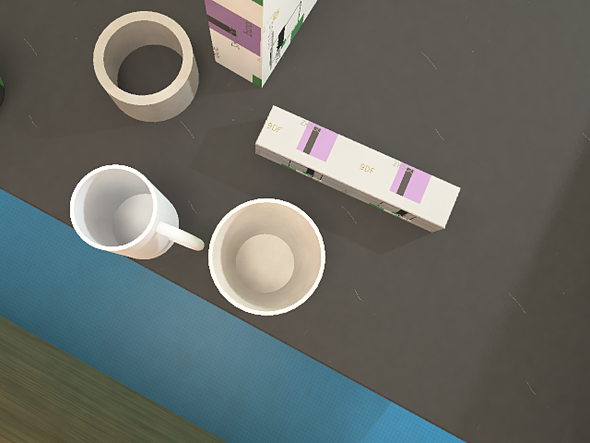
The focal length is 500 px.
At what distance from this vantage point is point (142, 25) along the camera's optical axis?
1.594 ft

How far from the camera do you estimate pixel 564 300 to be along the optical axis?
519 mm

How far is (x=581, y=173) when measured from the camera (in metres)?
0.539

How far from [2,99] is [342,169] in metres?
0.354

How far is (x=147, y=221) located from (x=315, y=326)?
0.197 m

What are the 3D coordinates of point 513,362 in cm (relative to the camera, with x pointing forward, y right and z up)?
(50.7, 21.4, -13.9)

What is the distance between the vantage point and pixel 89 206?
0.423m

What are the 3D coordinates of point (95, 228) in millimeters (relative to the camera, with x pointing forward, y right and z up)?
(433, -176, -6)

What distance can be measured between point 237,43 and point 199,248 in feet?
0.626

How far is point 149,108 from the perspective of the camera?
0.476 m

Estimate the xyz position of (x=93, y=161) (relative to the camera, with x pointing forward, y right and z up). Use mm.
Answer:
(503, -206, 61)

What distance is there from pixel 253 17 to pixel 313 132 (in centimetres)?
12.8

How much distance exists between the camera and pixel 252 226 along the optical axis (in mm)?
463

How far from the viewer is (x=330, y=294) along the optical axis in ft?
1.649

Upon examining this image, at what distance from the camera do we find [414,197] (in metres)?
0.486

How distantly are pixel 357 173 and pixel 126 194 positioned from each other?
225 mm

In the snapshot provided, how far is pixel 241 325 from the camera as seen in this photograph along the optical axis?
1137 mm

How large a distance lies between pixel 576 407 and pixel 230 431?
0.783 meters
